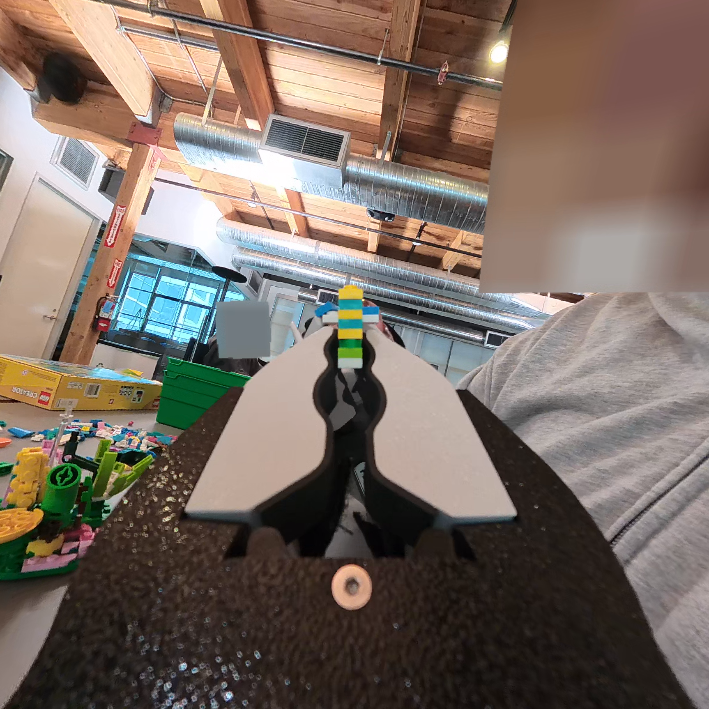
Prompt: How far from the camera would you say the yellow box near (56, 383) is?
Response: 0.533 m from the camera.

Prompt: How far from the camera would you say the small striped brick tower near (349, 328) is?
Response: 0.120 m from the camera.

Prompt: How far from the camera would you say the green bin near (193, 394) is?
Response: 0.637 m from the camera.

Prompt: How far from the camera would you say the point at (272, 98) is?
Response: 3.224 m from the camera.

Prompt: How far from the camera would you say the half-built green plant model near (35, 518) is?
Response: 0.176 m from the camera.

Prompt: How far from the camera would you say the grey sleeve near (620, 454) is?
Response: 0.233 m from the camera.

